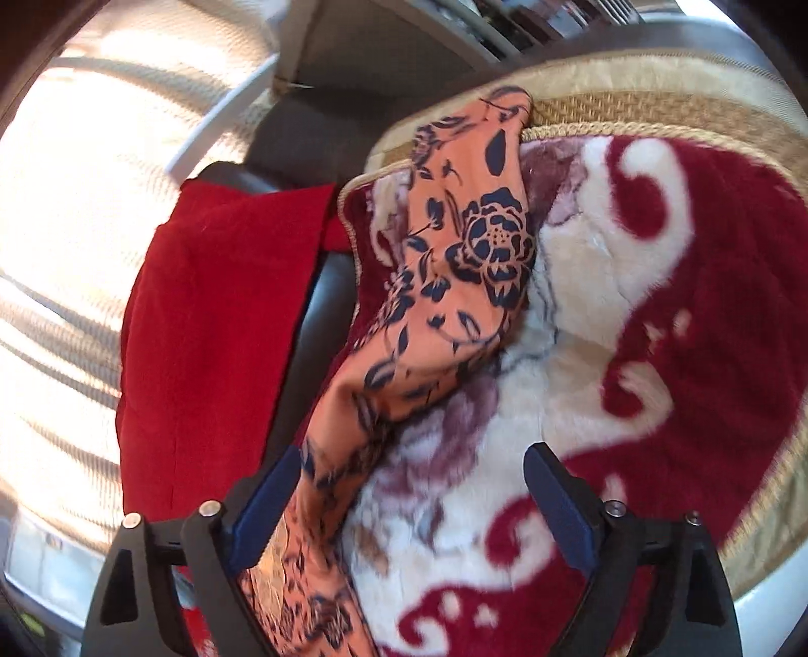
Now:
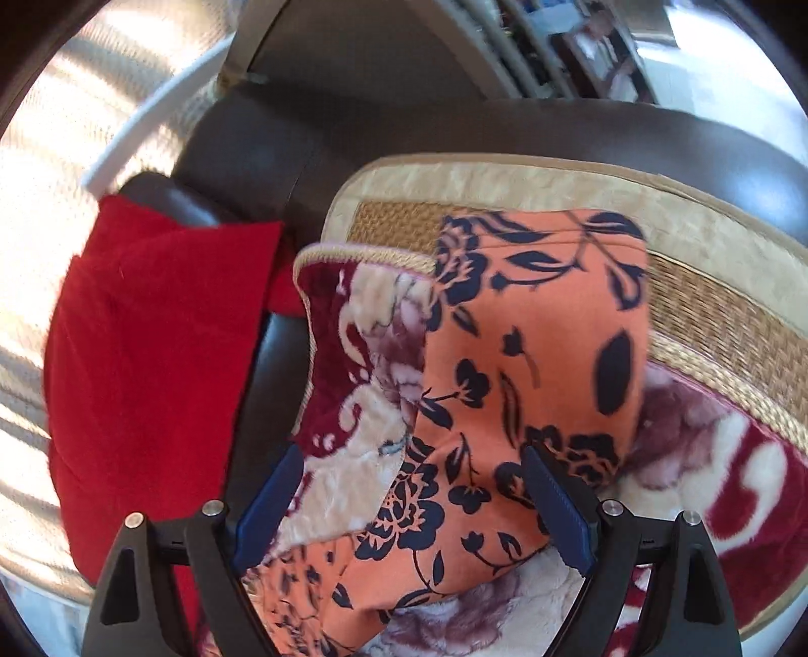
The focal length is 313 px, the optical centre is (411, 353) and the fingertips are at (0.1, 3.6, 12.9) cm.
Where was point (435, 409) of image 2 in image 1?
[417, 240]
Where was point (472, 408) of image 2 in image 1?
[438, 230]
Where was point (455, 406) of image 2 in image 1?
[429, 234]
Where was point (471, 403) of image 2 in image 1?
[437, 227]
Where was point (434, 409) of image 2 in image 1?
[417, 240]
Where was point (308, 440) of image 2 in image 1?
[351, 348]
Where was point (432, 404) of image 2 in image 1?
[416, 237]
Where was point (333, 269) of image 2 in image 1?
[364, 193]
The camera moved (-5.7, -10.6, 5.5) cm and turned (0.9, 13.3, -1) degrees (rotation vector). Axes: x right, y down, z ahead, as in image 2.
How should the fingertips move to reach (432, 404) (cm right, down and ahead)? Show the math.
Match in image 1: (416, 237)
Lens distortion: small
With the camera's turn undone = (416, 237) rotated by (-0.9, -13.3, 1) degrees = (345, 239)
Disparity in y = 239 - 404 = -165 px
Pixels from centre = 239 - 353 = -114 px
Depth = (focal length * move down - pixels from centre * move ahead) / disparity = (313 * (-10.6) - (-114) * 5.5) / (-165) = (-3317.8 - (-627)) / (-165) = -2690.8 / (-165) = 16.3 cm
Right of the camera = (x - centre x) * depth / focal length = (432 - 411) * 16.3 / 313 = 1.1 cm
Down from the camera = (y - centre y) * depth / focal length = (404 - 353) * 16.3 / 313 = 2.7 cm
Offset = (right, down, depth) - fingertips = (1.1, 2.7, 16.3) - (0.1, 3.6, 12.9) = (1.0, -0.9, 3.4) cm
Would closing now pinch that exact spot? no
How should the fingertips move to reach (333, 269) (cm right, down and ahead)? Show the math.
Match in image 1: (364, 193)
Lens distortion: too large to triangulate
Estimated depth ~ 23.2 cm
Right of the camera ~ -6.1 cm
Down from the camera ~ -6.6 cm
Offset = (right, down, depth) - fingertips = (-6.1, -6.6, 23.2) - (0.1, 3.6, 12.9) = (-6.2, -10.2, 10.3) cm
Would closing now pinch that exact spot? no
